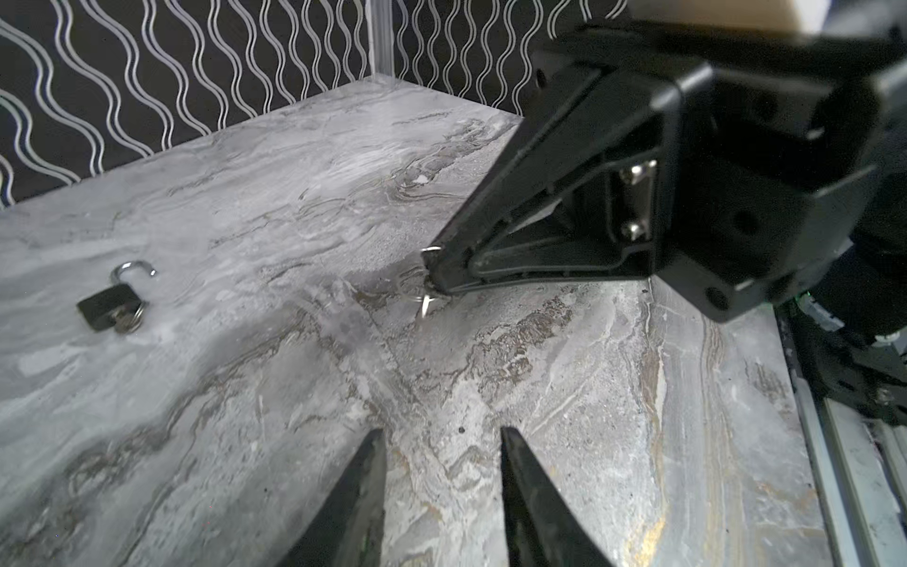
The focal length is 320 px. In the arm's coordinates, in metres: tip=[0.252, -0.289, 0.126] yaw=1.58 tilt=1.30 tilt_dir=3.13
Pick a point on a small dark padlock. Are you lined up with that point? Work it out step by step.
Small dark padlock: pixel (115, 308)
Where the gripper would land if lowered straight down: (430, 534)
Offset right in the picture ≈ -0.243 m
Offset up in the picture ≈ 0.124 m
Picture right, in the arm's axes = (cos(yaw), sin(yaw)) = (cos(1.58), sin(1.58)) = (-0.009, 1.000)
Picture up, in the arm's axes = (-sin(yaw), cos(yaw)) = (-1.000, -0.009)
Move = offset right * picture right + offset up * picture up = -0.243 * (-0.009, 1.000) + 0.124 * (-1.000, -0.009) = (-0.122, -0.244) m
Goal = tip + move = (0.252, -0.289) + (-0.122, -0.244) = (0.130, -0.533) m
Distance to move = sqrt((-0.122)^2 + (-0.244)^2) = 0.273 m
Lined up (within 0.02 m)? 0.273 >= 0.02, so no
